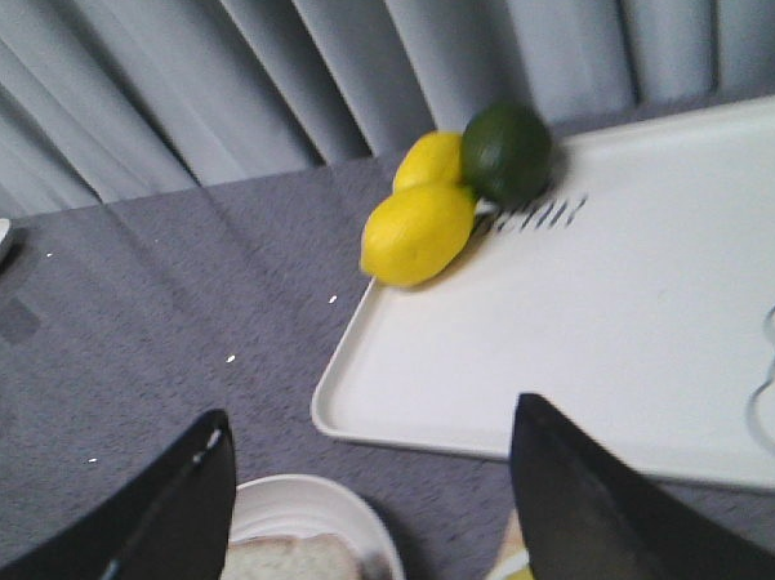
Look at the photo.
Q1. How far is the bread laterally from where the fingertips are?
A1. left 48 mm

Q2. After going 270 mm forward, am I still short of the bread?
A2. nope

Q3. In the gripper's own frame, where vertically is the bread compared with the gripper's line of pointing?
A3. down 160 mm

